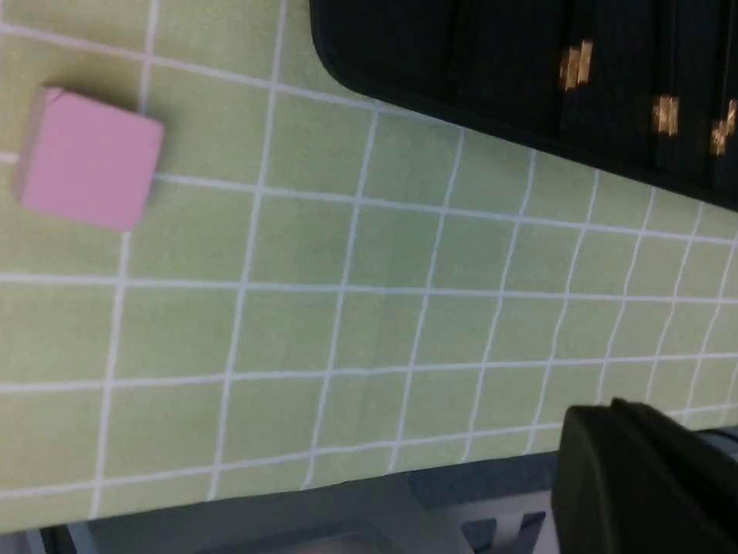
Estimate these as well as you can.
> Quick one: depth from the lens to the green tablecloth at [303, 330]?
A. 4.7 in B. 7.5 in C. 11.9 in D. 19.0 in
C. 11.9 in
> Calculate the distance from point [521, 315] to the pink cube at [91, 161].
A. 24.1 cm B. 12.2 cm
A. 24.1 cm
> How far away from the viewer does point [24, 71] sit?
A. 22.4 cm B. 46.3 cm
A. 22.4 cm
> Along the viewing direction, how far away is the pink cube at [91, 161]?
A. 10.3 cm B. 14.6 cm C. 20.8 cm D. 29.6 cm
C. 20.8 cm
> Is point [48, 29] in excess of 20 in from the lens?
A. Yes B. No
B. No
